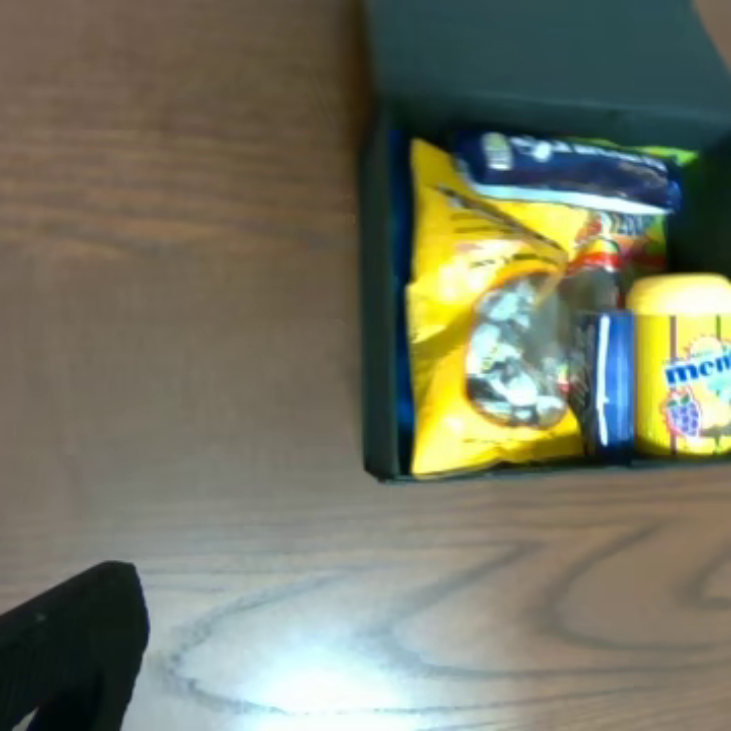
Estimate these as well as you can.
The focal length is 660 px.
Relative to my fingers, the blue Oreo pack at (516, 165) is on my right.
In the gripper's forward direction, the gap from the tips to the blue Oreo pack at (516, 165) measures 258 mm.
